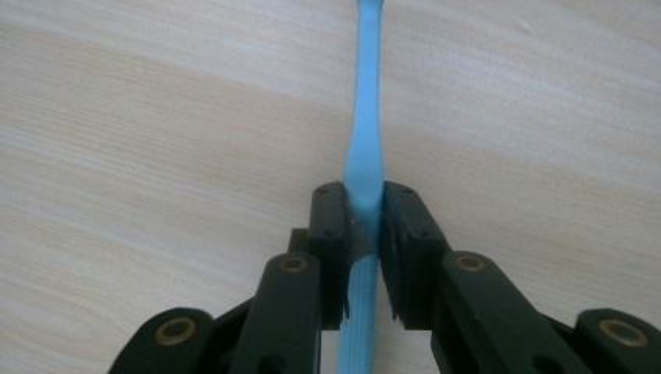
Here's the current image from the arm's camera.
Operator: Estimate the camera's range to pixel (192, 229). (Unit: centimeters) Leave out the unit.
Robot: 14.9
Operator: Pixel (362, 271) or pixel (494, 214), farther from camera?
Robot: pixel (494, 214)
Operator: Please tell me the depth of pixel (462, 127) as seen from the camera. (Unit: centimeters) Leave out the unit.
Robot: 12.7
